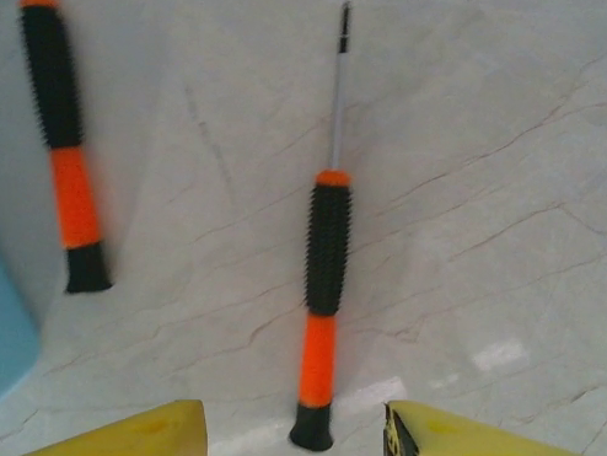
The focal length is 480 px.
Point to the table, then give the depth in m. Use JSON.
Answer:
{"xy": [538, 132], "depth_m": 0.153}

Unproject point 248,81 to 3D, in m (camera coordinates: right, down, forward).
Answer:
(-0.018, -0.047, 0.155)

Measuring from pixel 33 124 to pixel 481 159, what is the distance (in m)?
0.149

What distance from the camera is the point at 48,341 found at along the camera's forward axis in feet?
0.576

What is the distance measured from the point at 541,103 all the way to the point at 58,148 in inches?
6.01

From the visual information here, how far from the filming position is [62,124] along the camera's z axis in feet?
0.499

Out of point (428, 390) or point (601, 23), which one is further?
point (428, 390)

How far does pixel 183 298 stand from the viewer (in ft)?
0.555

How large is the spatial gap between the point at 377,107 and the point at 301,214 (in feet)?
0.137

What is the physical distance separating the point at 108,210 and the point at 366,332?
99mm

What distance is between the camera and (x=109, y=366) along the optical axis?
176 millimetres

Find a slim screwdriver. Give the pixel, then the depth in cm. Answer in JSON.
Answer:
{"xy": [323, 291], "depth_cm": 15.5}

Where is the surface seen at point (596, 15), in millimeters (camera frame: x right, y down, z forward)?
(86, -63, 147)

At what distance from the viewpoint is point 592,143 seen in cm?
15.3

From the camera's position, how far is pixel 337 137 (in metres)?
0.155

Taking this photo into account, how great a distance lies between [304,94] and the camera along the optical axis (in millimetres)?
155

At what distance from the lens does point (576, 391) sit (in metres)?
0.167
